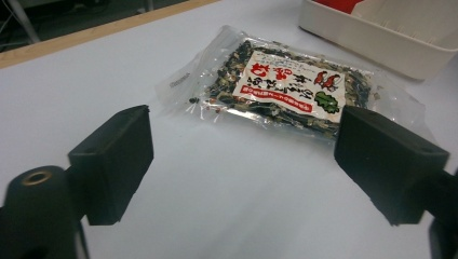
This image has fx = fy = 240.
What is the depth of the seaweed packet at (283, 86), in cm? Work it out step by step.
True span ~ 27.0 cm
Edge pixels: (186, 67), (421, 114)
Span in pixels = sqrt((421 - 186)**2 + (114 - 67)**2) = 240 px
Distance from the camera = focal length * true span / span in pixels = 240 * 27.0 / 240 = 27.0 cm
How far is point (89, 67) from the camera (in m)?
0.286
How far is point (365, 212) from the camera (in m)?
0.191
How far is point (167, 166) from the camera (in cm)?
20.4
